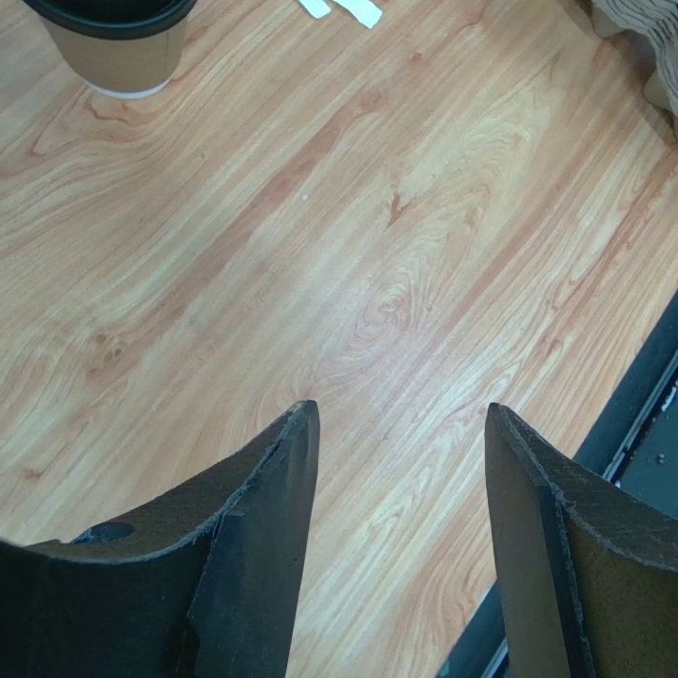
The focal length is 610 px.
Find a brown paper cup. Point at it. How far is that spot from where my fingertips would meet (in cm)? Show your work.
Where the fingertips would meet: pixel (402, 423), depth ≈ 14.9 cm
Brown paper cup: pixel (126, 67), depth ≈ 31.1 cm
Forward = object depth - fingertip depth = 31.1 - 14.9 = 16.2 cm
Right of the fingertips ≈ -14.2 cm
Down from the fingertips ≈ -16.1 cm
Straight-line distance = sqrt(forward^2 + right^2 + down^2) = sqrt(16.2^2 + (-14.2)^2 + (-16.1)^2) = 26.9 cm
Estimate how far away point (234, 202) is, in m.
0.370
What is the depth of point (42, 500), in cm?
31.9
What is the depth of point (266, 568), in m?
0.094
